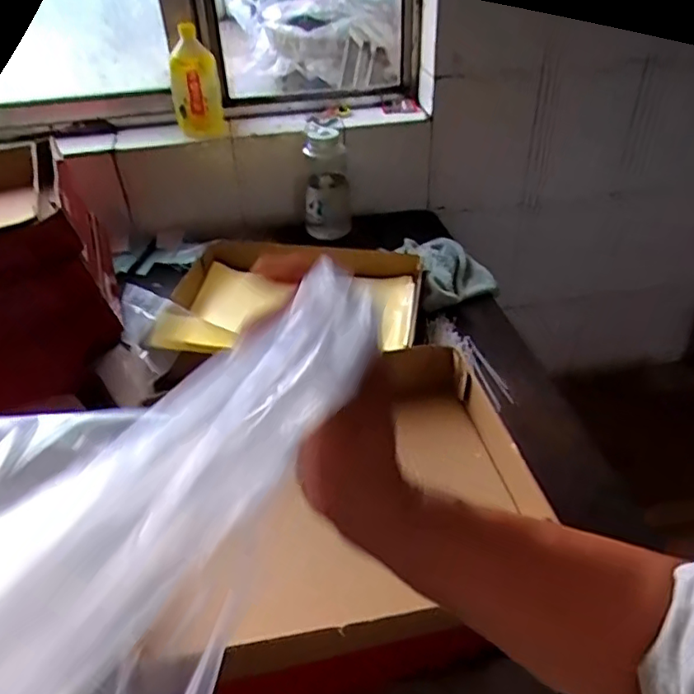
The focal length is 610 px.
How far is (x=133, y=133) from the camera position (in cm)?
144.0

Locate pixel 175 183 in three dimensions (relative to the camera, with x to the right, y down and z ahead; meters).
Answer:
(-0.400, -0.382, 1.418)

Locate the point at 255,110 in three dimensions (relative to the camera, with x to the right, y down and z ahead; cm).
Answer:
(-23.5, -60.5, 155.0)

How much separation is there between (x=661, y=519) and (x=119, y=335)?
1197 mm

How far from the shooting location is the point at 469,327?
114.0 cm

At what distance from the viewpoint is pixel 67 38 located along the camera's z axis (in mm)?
1343

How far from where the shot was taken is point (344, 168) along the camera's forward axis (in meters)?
1.509

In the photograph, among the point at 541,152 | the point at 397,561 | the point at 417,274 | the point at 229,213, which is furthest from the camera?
the point at 541,152

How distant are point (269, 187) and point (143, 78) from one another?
363mm

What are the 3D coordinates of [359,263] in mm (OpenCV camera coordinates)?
(25, -165, 1199)

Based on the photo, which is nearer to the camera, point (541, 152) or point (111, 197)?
point (111, 197)

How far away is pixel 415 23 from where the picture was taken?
4.947ft

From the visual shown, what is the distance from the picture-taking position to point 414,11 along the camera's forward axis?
4.983 ft

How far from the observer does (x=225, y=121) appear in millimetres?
1466

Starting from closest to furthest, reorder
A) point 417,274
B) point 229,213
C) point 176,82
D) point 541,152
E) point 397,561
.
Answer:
point 397,561 → point 417,274 → point 176,82 → point 229,213 → point 541,152

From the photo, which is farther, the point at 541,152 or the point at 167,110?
the point at 541,152

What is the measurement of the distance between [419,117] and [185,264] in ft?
2.303

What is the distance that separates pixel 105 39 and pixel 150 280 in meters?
0.545

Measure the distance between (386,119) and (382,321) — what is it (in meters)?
0.594

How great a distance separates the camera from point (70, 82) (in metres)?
1.384

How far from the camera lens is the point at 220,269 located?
1.310 metres

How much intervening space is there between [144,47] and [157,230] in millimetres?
405

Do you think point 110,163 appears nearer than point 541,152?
Yes
